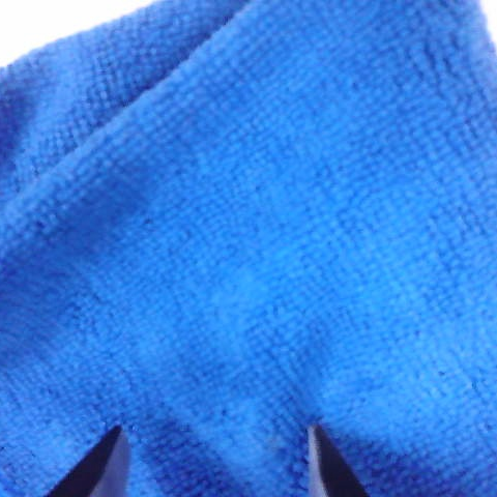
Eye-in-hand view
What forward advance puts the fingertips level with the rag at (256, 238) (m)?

0.026 m

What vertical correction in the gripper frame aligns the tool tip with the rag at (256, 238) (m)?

up 0.030 m

